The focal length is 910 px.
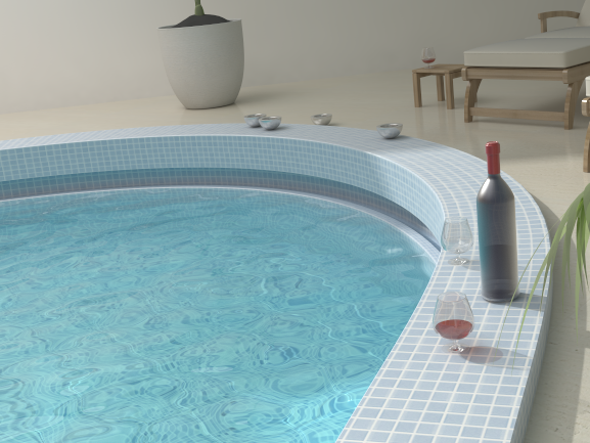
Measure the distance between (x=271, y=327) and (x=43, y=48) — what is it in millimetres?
5392

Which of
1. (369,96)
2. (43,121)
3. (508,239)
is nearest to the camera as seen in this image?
(508,239)

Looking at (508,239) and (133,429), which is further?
(133,429)

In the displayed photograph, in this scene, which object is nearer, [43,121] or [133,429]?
[133,429]

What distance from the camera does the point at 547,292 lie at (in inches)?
97.9

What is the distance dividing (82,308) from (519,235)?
183 centimetres

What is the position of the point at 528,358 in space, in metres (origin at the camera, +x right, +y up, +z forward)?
(0.55, -0.32, 2.11)

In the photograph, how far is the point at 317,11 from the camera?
8033 mm

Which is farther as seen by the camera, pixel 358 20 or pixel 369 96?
pixel 358 20

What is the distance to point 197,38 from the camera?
6813mm

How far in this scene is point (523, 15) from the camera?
817cm

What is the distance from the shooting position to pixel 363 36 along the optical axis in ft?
26.6

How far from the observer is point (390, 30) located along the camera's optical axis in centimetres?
812

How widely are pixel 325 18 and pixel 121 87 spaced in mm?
1913

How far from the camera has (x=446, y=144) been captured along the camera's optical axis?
488 centimetres

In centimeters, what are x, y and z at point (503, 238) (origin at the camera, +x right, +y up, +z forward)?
(56, -5, 239)

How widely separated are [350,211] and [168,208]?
3.69ft

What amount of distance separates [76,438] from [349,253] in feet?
5.62

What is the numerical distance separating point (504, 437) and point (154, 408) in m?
1.36

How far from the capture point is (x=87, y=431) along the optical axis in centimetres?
274

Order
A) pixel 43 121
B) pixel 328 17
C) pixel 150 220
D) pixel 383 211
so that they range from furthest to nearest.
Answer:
pixel 328 17 → pixel 43 121 → pixel 150 220 → pixel 383 211

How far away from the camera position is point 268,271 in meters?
3.97

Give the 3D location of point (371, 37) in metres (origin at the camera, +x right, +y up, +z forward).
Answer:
(0.69, 1.66, 8.12)
